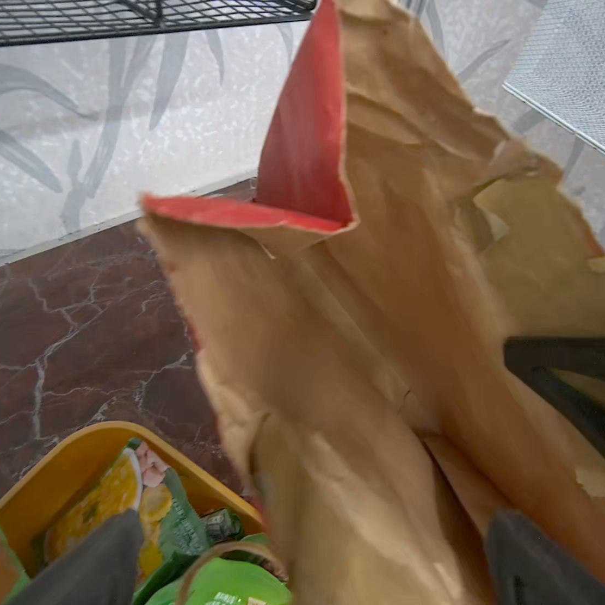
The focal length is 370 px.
Quick sanity check: is the yellow tray at 59,481 closer than 50 centimeters to the end effector tips? -> Yes
The distance from the gripper fingertips to the condiment packets at 221,604 is what? -> About 19.4 centimeters
